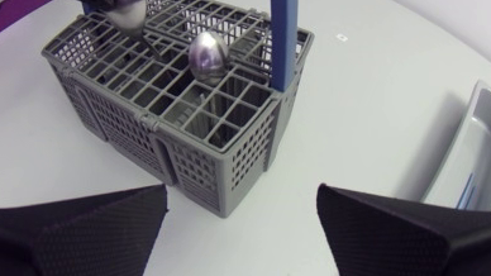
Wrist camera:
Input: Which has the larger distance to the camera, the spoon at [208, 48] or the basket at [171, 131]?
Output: The spoon
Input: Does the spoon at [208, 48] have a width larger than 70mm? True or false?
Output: False
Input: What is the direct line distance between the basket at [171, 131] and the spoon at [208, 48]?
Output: ~2.7in
